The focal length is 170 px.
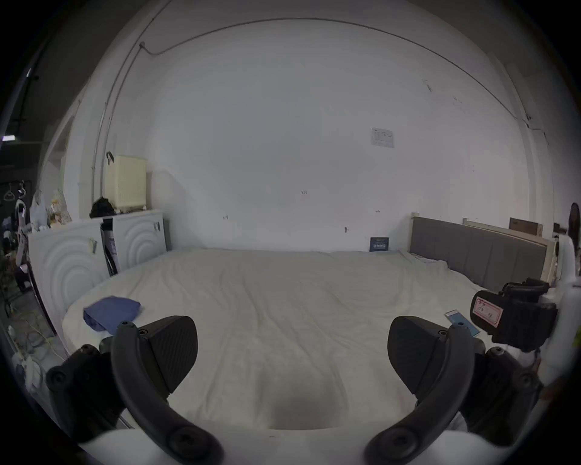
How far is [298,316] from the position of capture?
0.539m

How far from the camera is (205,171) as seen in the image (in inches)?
51.43

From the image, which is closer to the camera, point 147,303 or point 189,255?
point 147,303

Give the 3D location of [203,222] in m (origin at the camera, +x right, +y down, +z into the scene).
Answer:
(-0.762, -0.093, 1.380)

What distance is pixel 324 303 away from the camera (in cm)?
60.8

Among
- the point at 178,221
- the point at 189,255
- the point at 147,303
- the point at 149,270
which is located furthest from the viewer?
the point at 178,221

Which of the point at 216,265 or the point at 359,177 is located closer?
the point at 216,265

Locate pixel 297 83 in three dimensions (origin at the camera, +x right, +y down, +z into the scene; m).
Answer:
(0.055, -1.308, 1.131)

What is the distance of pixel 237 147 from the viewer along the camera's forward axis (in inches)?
49.68

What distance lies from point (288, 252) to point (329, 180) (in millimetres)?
638

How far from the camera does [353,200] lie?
1.295 metres

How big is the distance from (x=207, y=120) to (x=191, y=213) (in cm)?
86.2

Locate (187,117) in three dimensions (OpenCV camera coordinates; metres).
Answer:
(-0.989, -1.105, 1.212)

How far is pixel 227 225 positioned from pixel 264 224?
318mm

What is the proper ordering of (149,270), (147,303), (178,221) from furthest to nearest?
(178,221)
(149,270)
(147,303)

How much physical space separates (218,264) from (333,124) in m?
1.344

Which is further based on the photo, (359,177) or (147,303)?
(359,177)

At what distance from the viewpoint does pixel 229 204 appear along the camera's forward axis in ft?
4.409

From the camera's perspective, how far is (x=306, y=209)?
4.336ft

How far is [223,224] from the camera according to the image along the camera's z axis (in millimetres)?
1373

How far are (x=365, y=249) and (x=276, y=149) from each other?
1.090 m

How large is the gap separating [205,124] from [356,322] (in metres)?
1.768

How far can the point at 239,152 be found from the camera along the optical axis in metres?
1.269
